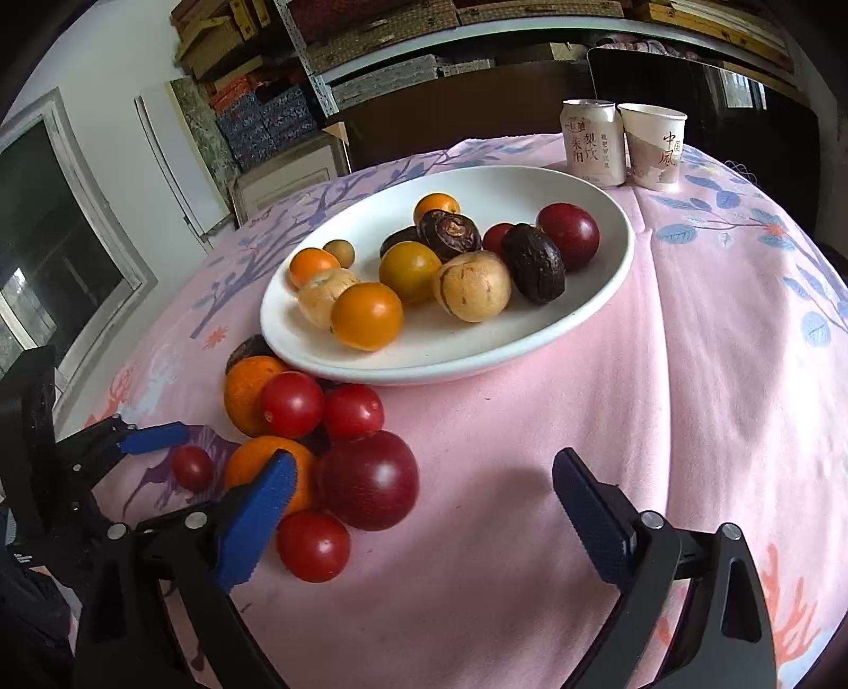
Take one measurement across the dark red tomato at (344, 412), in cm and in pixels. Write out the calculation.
Real span ≈ 2.6 cm
Endpoints: (324, 415), (382, 407)
Span in pixels = √((382 − 324)² + (415 − 407)²) = 59 px
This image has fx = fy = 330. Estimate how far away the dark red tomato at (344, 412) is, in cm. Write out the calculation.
Distance from the camera = focal length × real span ÷ span in pixels = 330 × 2.6 ÷ 59 = 14.5 cm
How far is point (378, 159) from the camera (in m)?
1.00
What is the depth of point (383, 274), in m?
0.18
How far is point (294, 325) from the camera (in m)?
0.20
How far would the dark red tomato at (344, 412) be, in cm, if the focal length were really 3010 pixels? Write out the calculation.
Distance from the camera = focal length × real span ÷ span in pixels = 3010 × 2.6 ÷ 59 = 132.6 cm
